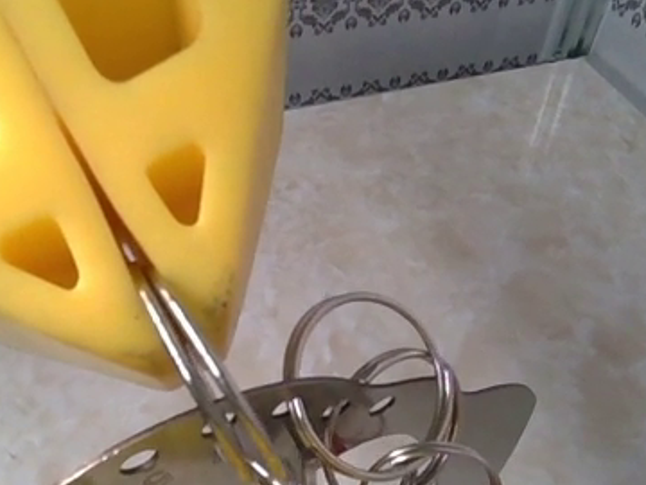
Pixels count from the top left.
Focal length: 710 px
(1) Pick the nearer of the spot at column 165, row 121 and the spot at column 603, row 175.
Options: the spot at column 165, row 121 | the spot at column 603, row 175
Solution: the spot at column 165, row 121
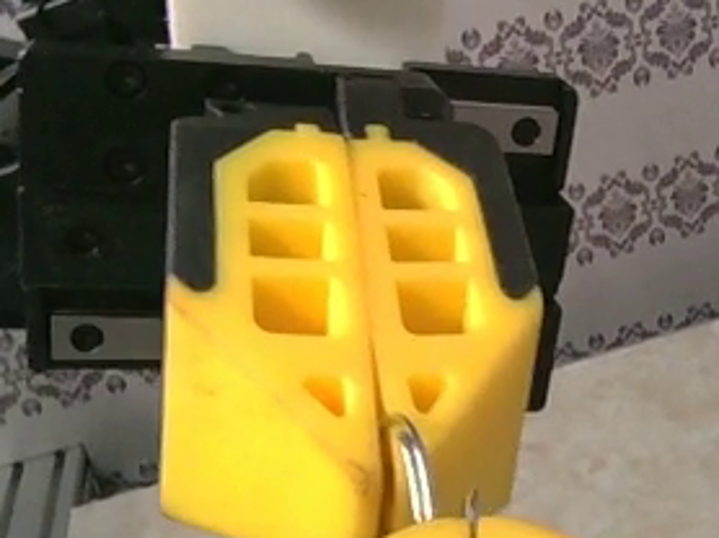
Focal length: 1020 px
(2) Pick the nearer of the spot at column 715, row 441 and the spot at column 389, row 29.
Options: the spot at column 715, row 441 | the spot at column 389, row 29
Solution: the spot at column 389, row 29
